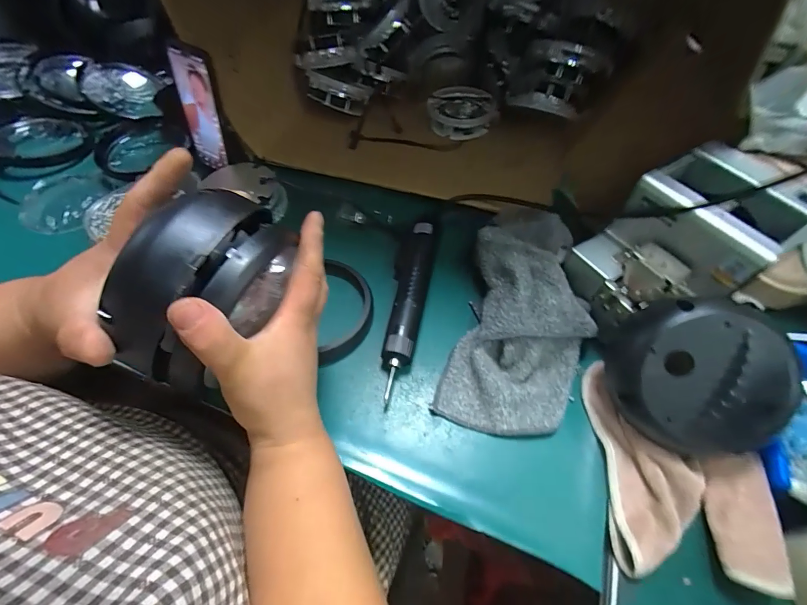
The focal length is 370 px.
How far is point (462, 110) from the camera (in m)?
0.630
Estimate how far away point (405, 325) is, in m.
0.403
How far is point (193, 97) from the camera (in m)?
0.501
